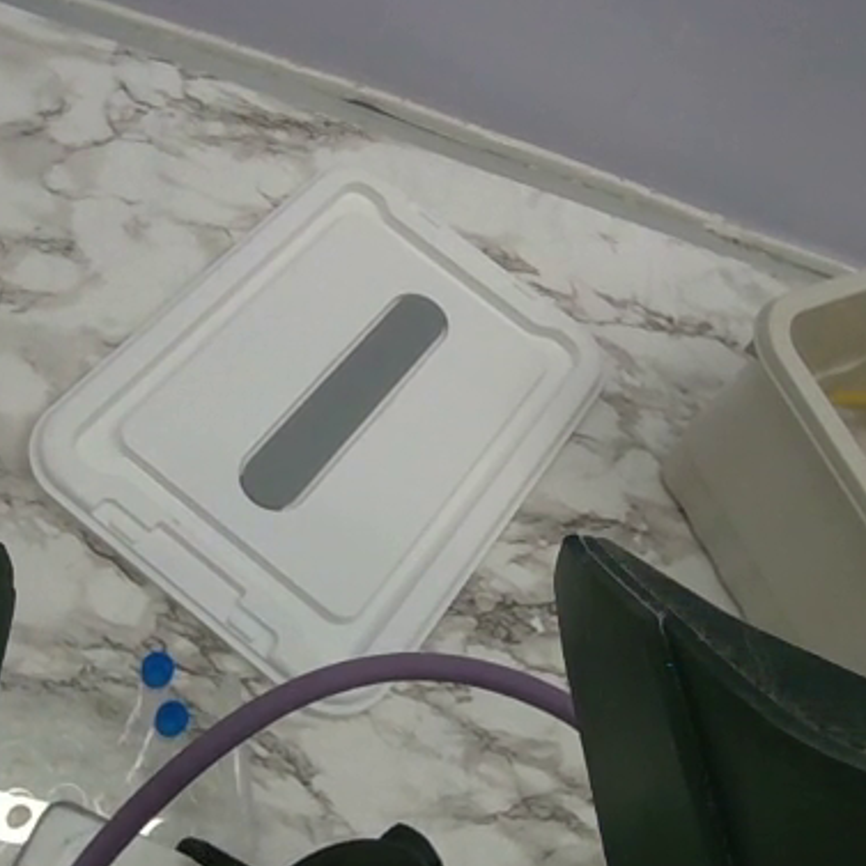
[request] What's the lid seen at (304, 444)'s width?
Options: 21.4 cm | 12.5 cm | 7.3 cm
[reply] 21.4 cm
